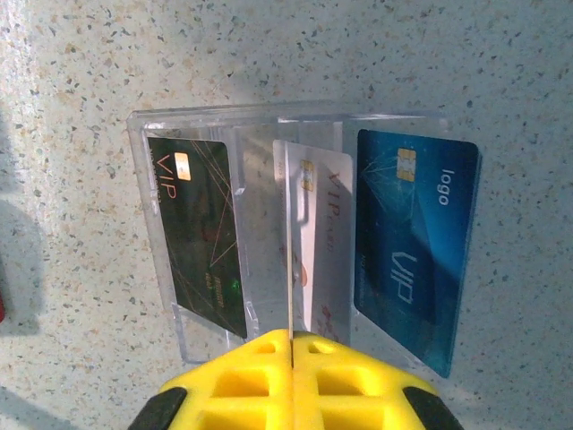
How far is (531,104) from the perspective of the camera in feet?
0.580

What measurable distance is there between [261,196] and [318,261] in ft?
0.186

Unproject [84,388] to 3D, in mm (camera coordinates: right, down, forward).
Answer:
(-122, 101, 207)

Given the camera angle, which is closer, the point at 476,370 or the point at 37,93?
the point at 37,93

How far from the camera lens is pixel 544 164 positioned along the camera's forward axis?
189mm

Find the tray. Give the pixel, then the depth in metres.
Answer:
[144,179], 0.169 metres

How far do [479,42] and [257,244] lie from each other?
145mm

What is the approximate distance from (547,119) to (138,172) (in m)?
0.209

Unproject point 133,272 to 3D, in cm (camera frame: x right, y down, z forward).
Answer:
(-8.2, 2.9, 18.5)

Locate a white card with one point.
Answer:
(322, 243)

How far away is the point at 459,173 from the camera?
0.106 m

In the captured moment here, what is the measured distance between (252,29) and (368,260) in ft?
0.371

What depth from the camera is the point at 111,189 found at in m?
0.169

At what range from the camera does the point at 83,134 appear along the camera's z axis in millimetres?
159

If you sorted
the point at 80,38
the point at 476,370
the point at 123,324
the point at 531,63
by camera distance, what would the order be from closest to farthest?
the point at 80,38, the point at 531,63, the point at 123,324, the point at 476,370

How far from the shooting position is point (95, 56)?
0.149m

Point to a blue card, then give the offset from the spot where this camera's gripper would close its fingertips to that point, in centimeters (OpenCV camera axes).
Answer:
(414, 243), offset (4.5, -2.6, 3.5)

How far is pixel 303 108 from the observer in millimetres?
165

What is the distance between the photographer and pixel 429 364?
0.441ft

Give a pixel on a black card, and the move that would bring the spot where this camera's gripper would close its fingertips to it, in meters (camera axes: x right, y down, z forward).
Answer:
(199, 233), offset (-0.039, -0.028, 0.055)

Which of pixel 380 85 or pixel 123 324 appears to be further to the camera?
pixel 123 324
